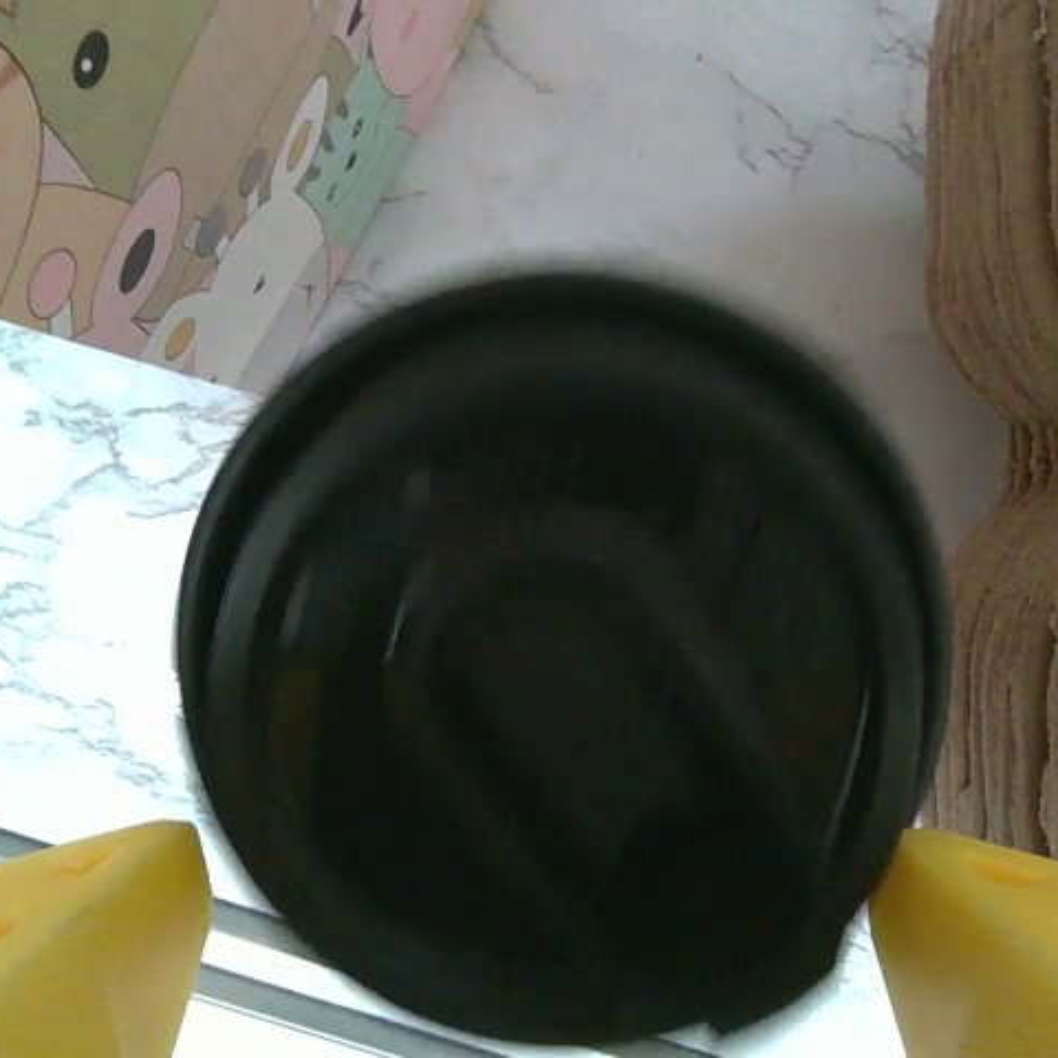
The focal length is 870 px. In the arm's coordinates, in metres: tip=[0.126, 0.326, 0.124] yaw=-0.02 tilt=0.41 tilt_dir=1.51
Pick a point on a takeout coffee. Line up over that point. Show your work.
Takeout coffee: pixel (556, 662)
Where the gripper would land: (539, 866)
Offset right in the image ≈ 0.002 m
Offset up in the image ≈ 0.024 m
Image right, in the arm's axes = (cos(yaw), sin(yaw)) = (cos(-0.02), sin(-0.02)) = (1.000, -0.020)
Image up, in the arm's axes = (-sin(yaw), cos(yaw)) = (0.020, 1.000)
Move = offset right × image right + offset up × image up = 0.002 × (1.000, -0.020) + 0.024 × (0.020, 1.000) = (0.002, 0.024) m
New position = tip + move = (0.126, 0.326) + (0.002, 0.024) = (0.128, 0.350) m
Length of the move = √(0.002² + 0.024²) = 0.024 m
Lined up already (within 0.02 m)? 0.024 ≥ 0.02, so no
